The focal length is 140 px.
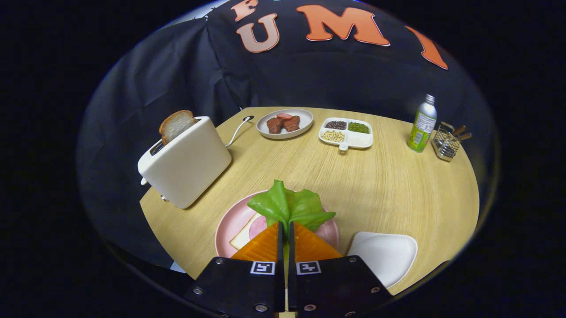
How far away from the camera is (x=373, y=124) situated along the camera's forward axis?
0.435 m

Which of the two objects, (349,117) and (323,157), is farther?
(349,117)

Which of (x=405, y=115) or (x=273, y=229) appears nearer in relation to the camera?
(x=273, y=229)

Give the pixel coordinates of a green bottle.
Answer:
(422, 126)

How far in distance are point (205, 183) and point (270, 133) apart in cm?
26.4

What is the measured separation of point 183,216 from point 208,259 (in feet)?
0.504

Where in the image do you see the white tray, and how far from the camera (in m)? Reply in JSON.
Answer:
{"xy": [387, 251], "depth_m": 0.144}

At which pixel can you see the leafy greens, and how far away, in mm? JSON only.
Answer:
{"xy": [289, 205], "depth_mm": 153}

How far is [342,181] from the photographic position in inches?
11.23

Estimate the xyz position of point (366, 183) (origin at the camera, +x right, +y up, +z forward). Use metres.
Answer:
(0.163, -0.045, 0.267)

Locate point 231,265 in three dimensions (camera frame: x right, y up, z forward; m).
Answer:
(-0.032, -0.065, 0.058)

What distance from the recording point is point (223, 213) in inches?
10.76

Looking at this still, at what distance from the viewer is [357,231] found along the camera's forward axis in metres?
0.198

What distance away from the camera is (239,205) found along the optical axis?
232mm

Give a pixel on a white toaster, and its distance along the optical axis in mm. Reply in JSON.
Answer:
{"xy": [185, 161], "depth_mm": 255}

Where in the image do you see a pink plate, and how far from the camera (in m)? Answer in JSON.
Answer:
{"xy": [230, 221], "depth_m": 0.219}

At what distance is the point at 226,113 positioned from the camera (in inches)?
38.37

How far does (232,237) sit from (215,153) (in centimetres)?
22.7

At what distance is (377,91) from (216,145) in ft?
2.150

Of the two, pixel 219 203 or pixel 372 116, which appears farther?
pixel 372 116

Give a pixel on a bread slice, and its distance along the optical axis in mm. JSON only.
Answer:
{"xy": [242, 237], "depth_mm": 188}

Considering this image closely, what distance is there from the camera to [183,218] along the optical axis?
27.2 cm

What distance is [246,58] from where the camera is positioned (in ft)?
2.146
